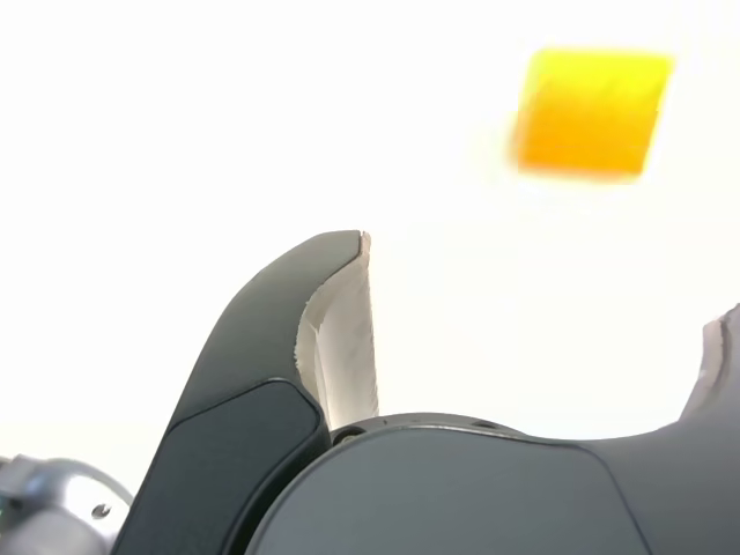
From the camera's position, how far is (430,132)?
0.20 metres

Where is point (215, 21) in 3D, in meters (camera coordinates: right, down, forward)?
(-0.066, -0.113, 0.196)

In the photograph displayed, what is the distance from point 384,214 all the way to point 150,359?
0.581 feet

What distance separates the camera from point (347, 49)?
189 millimetres

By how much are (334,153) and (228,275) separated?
9.1 cm

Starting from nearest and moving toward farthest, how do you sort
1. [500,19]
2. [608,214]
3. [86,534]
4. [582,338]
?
[500,19] < [608,214] < [582,338] < [86,534]

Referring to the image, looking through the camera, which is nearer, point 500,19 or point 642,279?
point 500,19

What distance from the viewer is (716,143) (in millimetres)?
177

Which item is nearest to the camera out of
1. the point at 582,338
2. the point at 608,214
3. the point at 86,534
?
the point at 608,214

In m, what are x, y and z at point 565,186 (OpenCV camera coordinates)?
(0.086, -0.040, 0.195)

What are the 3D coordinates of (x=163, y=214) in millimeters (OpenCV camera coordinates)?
(-108, -34, 239)

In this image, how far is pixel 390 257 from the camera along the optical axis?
0.22 m

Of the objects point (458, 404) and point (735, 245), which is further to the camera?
point (458, 404)

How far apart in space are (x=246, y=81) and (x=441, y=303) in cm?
13.9

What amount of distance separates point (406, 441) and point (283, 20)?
188 mm

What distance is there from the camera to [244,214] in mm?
229

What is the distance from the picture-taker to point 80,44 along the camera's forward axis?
0.21m

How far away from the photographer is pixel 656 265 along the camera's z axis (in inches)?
7.87

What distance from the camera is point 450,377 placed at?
0.797ft

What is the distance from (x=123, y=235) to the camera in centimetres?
24.9

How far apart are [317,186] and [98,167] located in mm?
120

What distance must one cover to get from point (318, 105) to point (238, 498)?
177 mm

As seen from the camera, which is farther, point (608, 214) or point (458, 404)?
point (458, 404)
